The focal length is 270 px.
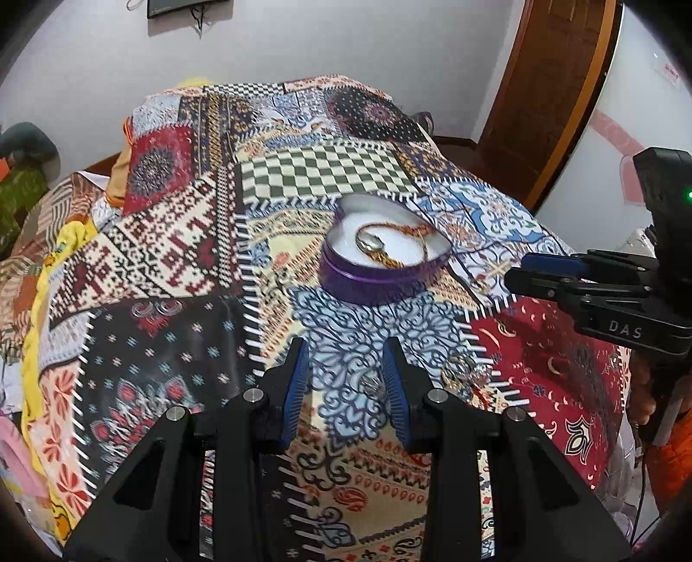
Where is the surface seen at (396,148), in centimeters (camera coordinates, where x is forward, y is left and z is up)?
(36.2, -7.4, 19.5)

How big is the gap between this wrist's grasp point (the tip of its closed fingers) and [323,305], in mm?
49

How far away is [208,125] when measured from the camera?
45.4 cm

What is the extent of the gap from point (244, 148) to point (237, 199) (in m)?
0.257

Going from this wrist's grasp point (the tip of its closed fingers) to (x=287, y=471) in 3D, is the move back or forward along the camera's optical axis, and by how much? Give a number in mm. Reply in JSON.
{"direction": "back", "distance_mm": 18}

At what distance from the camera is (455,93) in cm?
147.8

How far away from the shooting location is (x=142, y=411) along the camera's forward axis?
0.111m

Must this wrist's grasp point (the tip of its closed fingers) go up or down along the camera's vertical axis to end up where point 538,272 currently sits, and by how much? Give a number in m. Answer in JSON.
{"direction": "up", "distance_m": 0.039}

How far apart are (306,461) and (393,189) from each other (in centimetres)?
28.3

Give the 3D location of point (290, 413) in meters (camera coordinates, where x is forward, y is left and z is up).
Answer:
(0.079, 0.019, -0.045)

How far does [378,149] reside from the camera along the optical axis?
34.1cm

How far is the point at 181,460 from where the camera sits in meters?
0.049

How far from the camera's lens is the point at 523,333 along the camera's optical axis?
6.69 inches

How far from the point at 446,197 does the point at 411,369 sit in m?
0.271

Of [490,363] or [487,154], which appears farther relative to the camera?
[487,154]

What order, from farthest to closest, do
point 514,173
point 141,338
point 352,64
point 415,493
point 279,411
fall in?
point 514,173 → point 352,64 → point 141,338 → point 415,493 → point 279,411

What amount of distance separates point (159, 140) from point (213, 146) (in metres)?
0.130

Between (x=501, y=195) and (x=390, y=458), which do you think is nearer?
(x=390, y=458)

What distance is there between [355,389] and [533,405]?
0.113 metres

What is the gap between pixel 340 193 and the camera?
27.4 cm

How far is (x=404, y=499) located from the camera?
100 mm

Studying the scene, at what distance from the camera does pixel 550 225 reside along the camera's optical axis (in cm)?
98.1

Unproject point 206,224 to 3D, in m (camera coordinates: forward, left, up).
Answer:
(0.226, 0.134, 0.052)

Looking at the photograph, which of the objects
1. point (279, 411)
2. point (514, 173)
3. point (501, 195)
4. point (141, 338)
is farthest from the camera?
point (514, 173)

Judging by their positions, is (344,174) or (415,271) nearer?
(415,271)

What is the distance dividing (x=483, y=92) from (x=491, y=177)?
72.8 cm

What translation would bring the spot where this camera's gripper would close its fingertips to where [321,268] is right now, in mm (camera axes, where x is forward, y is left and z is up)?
(51, 18, 42)
